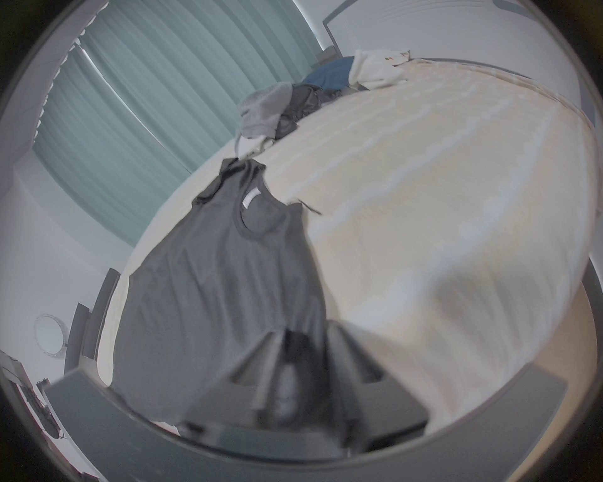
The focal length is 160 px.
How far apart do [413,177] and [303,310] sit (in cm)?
13.6

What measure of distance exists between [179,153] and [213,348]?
72.30 inches

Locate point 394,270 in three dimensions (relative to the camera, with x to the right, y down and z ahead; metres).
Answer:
(0.055, 0.017, 0.087)

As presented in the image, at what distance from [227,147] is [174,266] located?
85.3 centimetres

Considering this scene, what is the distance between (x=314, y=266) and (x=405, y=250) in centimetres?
6.1

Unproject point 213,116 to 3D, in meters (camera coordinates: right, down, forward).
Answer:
(-0.775, -1.100, 1.114)

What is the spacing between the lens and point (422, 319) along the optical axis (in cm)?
6.7

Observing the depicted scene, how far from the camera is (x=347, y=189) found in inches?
5.72

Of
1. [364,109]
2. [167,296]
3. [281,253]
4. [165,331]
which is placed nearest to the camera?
[281,253]

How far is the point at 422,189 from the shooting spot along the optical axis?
10.6 centimetres

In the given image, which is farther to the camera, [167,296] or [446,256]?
[167,296]

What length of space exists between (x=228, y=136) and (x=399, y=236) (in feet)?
5.562

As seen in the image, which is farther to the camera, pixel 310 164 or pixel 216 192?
pixel 216 192

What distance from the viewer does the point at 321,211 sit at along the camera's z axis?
0.145 m

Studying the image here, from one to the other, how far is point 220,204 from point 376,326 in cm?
28.6

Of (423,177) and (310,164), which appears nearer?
(423,177)

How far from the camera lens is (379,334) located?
0.074 metres

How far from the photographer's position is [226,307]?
0.428ft

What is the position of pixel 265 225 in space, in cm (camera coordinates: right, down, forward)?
(-3.8, -1.7, 17.1)

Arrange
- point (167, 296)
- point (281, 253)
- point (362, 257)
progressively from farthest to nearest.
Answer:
point (167, 296) > point (281, 253) > point (362, 257)

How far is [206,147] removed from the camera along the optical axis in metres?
1.287

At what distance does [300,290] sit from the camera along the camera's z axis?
0.105 metres

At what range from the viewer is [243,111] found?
0.339 m
